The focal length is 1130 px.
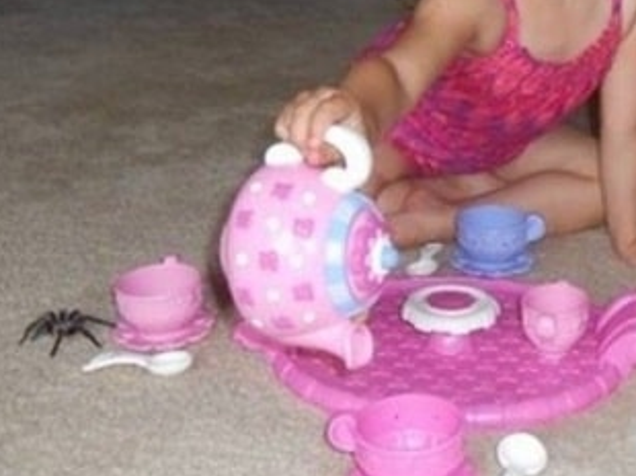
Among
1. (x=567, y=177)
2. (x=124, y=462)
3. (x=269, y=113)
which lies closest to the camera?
(x=124, y=462)

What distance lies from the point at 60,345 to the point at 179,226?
0.28 metres

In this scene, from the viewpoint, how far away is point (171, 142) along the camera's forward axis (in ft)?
4.88

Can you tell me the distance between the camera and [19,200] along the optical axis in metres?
1.29

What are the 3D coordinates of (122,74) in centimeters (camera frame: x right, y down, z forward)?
(-32, -27, 187)

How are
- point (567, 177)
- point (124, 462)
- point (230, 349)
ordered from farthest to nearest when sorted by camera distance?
point (567, 177)
point (230, 349)
point (124, 462)

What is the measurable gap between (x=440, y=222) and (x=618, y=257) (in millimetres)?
183

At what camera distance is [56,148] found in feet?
4.85

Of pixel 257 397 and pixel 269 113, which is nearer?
pixel 257 397

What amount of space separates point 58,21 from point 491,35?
5.04 ft

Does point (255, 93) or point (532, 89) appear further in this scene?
point (255, 93)

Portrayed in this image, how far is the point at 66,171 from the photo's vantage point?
139cm

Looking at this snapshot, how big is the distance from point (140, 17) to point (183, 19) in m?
0.10

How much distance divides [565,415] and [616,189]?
362 mm

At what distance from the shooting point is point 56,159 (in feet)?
4.71

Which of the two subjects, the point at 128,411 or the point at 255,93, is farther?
the point at 255,93

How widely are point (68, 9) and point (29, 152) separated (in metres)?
1.13

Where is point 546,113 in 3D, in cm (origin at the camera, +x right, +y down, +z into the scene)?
(23, -12, 110)

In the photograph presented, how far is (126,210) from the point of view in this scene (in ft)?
4.08

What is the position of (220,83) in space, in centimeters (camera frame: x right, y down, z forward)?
(-15, -24, 180)

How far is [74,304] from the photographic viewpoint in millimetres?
1027

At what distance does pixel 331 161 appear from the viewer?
723mm

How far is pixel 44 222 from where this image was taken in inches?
48.1
